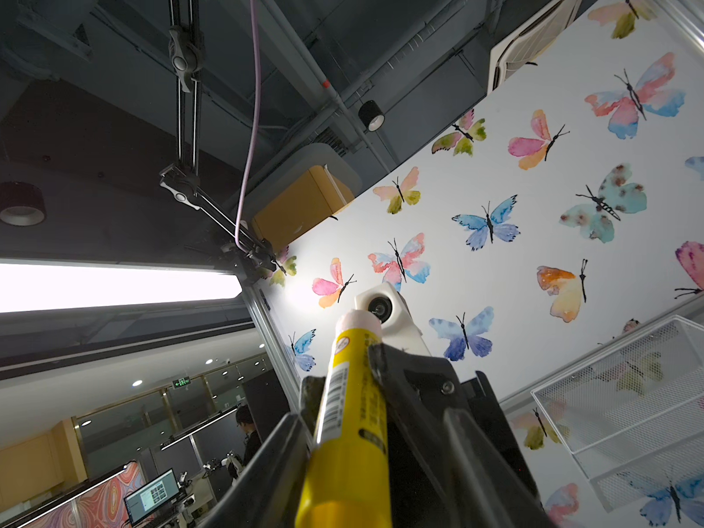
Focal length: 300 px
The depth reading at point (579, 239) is 56.3 cm.
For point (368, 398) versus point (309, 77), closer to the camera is point (368, 398).
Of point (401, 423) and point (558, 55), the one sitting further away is point (558, 55).
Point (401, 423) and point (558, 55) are 78.2 cm apart.
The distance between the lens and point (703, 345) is 43.2 cm.
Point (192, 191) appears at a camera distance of 56.8 cm.
